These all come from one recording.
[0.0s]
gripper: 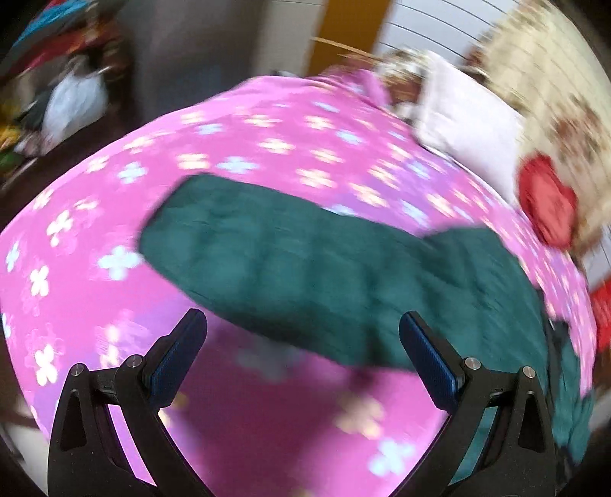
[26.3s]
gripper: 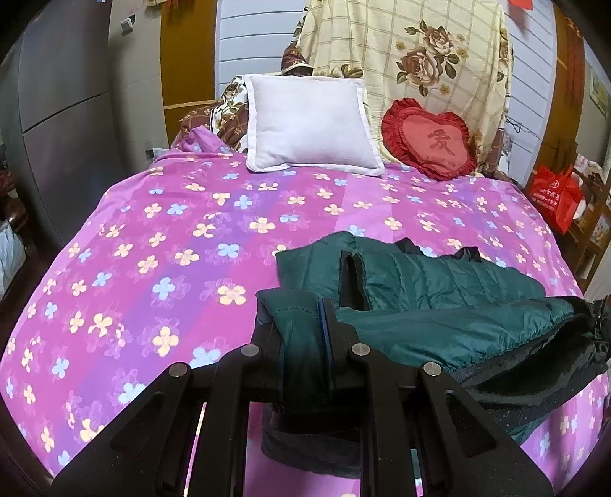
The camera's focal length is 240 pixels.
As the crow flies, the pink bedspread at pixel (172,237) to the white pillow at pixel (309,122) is 19.5 in.
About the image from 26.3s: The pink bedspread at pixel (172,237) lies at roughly 15.5 in from the camera.
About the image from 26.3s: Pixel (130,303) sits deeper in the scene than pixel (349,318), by 4.9 in.
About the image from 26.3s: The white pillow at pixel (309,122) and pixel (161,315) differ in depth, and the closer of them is pixel (161,315).
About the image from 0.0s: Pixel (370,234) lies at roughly 8.7 in from the camera.
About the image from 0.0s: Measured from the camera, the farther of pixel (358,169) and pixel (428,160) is pixel (428,160).
